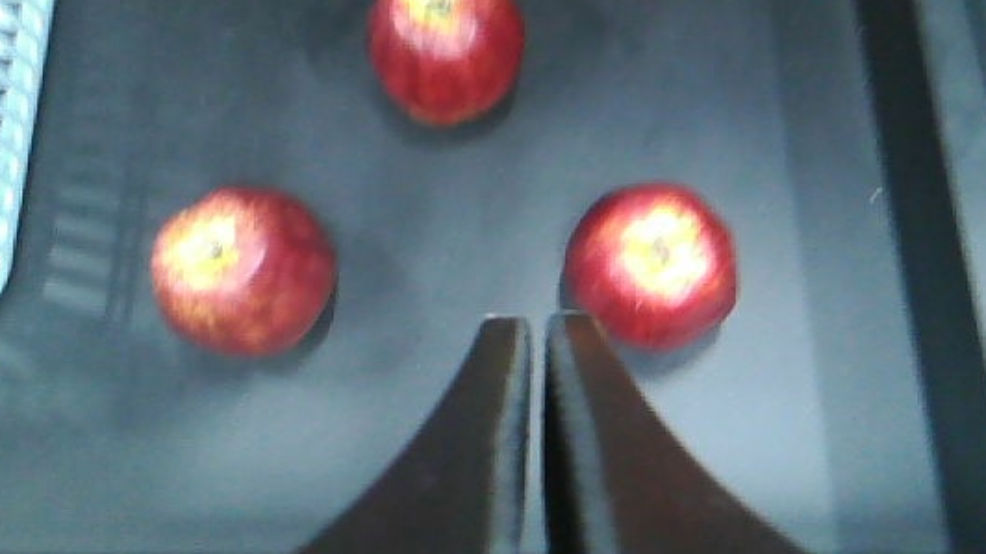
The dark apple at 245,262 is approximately 8 cm in width.
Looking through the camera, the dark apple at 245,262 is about 37 cm away.
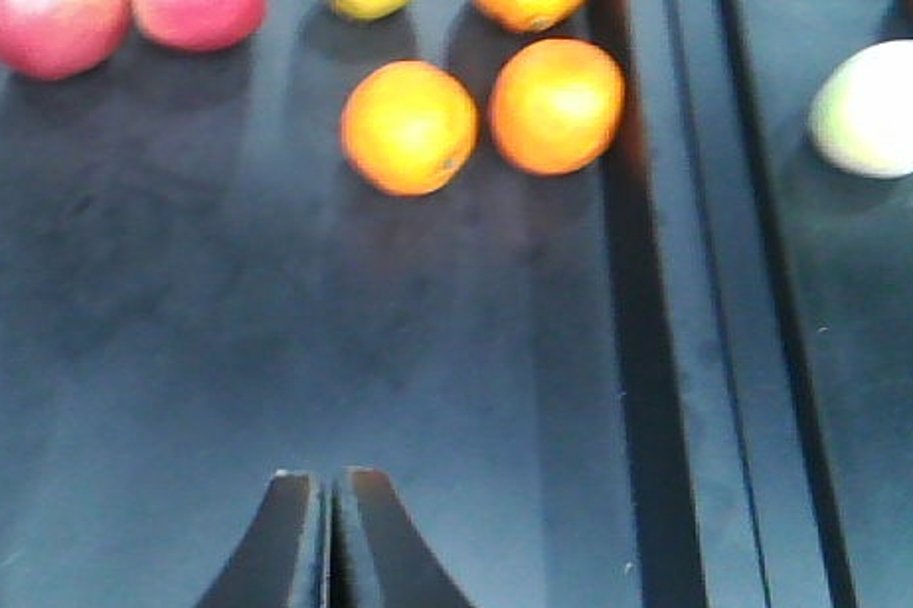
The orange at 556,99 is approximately 7 cm in width.
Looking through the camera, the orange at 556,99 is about 54 cm away.
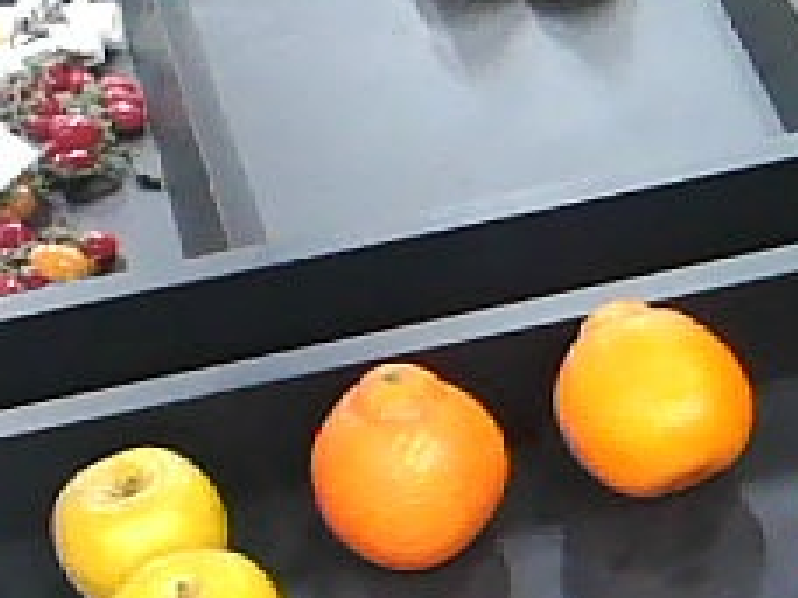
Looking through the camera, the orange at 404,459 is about 78 cm away.
